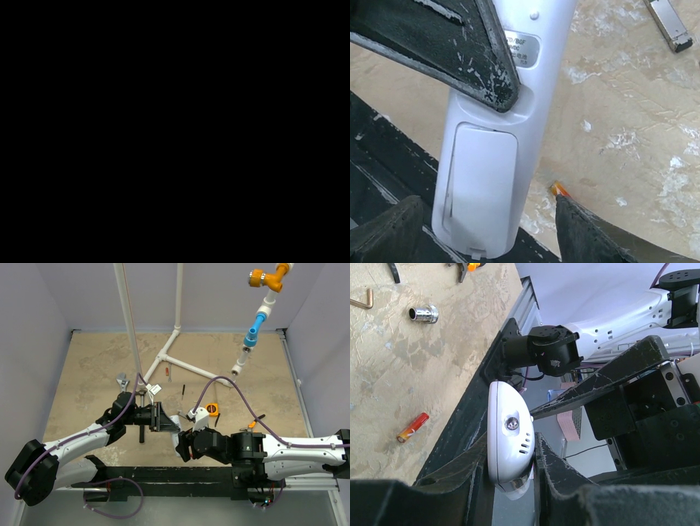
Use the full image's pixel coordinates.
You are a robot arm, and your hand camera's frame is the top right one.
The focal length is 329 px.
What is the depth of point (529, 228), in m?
0.296
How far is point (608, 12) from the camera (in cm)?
28.9
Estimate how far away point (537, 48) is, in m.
0.123
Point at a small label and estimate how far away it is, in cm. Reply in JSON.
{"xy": [526, 48], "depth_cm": 12.3}
